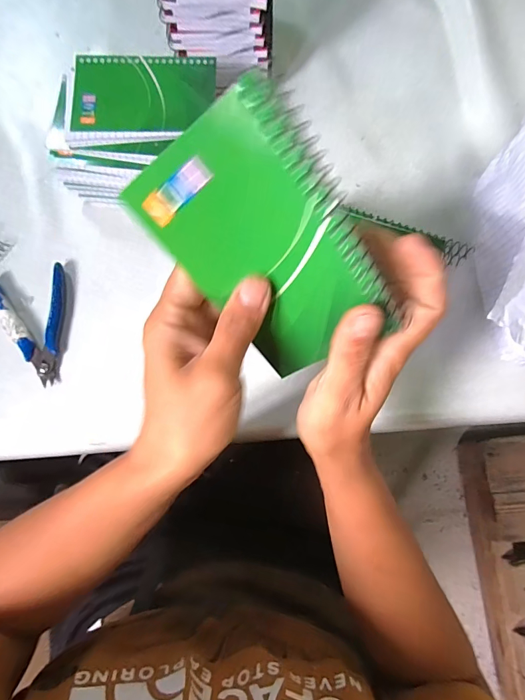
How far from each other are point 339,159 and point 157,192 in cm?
30.9

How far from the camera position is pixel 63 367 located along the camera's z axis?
372mm

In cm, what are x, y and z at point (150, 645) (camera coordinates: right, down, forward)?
(-7.9, 21.0, 26.1)

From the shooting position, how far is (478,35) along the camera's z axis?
1.567 feet

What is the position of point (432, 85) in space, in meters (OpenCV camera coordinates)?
(0.193, -0.294, 0.454)

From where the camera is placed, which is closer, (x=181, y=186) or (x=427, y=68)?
(x=181, y=186)

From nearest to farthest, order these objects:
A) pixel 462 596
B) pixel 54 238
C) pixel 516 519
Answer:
pixel 54 238 < pixel 516 519 < pixel 462 596

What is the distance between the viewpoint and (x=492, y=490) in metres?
0.904

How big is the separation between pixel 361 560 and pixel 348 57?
1.738ft

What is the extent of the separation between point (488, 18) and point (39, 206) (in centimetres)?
56.2

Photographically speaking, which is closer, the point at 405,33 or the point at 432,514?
the point at 405,33

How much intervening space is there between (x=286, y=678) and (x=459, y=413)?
0.838 feet

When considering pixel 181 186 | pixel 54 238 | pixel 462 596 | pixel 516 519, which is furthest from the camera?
pixel 462 596

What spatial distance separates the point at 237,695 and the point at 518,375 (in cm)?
34.0

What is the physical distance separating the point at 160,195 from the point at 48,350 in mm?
252

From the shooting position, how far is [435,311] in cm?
19.8

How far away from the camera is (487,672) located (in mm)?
924

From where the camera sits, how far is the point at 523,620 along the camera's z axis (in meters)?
0.846

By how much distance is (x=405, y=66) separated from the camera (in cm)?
46.9

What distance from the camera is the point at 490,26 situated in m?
0.480

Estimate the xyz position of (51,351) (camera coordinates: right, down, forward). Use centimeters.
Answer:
(-19.6, 0.5, 37.1)

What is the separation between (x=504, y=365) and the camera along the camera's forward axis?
1.129 feet
